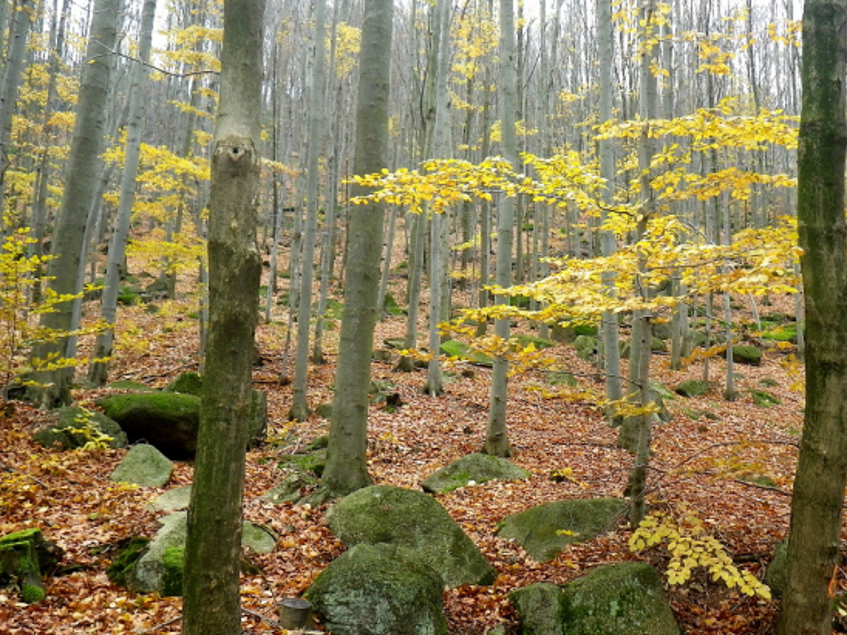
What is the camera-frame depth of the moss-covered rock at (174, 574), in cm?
391.4
